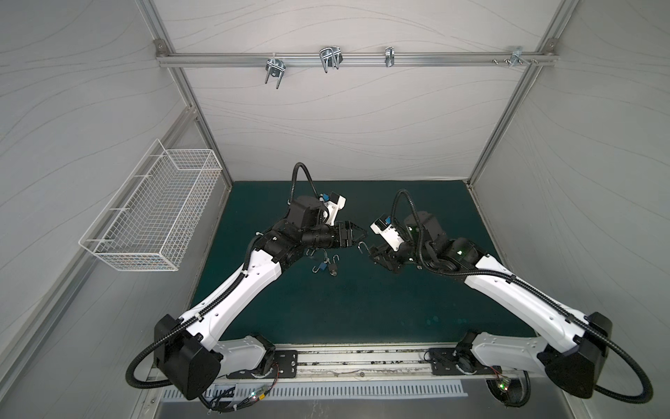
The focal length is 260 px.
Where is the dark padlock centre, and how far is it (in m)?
(333, 271), 0.942 m
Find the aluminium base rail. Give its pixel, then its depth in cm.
(383, 362), 77.0 cm
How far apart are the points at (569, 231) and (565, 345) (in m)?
0.48
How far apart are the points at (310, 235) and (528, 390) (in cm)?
74.1
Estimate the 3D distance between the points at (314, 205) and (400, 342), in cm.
54.5
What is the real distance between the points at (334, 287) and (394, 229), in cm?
39.7
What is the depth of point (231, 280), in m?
0.46
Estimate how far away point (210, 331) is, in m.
0.41
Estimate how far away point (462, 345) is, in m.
0.68
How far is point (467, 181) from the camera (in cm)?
128.6
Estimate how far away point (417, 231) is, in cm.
54.7
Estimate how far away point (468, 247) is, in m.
0.53
